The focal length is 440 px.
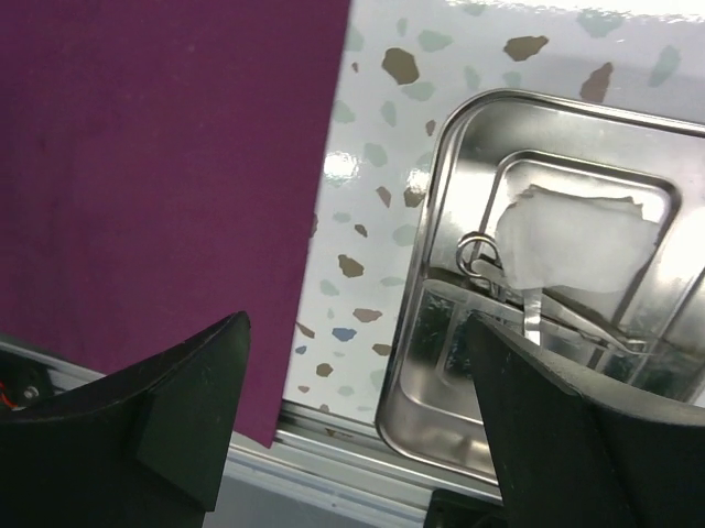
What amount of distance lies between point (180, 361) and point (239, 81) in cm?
20.7

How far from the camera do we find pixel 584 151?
22.3cm

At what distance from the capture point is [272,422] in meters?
0.380

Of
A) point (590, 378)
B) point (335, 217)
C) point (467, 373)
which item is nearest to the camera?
point (590, 378)

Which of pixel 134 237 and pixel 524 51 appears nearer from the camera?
pixel 524 51

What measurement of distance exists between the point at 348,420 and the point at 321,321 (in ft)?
0.330

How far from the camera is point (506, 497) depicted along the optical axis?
0.363ft

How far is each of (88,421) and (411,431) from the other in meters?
0.269

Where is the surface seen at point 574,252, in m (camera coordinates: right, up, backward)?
(0.122, 0.011, -0.246)

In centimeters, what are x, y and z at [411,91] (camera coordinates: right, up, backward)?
(2.7, 9.7, -23.3)

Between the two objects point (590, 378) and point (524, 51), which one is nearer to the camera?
point (590, 378)

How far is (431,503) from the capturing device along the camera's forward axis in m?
0.367

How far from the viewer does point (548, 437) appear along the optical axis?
0.085 meters

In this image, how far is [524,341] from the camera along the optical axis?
0.375ft

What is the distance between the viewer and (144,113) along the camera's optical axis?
0.281 metres

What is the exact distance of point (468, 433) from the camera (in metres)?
0.315

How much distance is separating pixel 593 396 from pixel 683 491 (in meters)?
0.023

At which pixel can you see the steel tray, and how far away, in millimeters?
(424, 330), 299 millimeters
